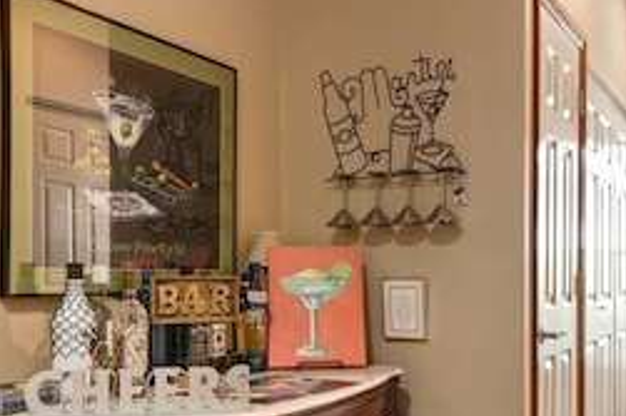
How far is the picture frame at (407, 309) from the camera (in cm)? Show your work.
Opposite edges: (404, 278), (404, 341)
True size ~ 24.3 cm
Apparent size = 341 - 278 = 63 px
Focal length ~ 730 px
Depth = focal length * true size / apparent size = 730 * 24.3 / 63 = 281.6 cm
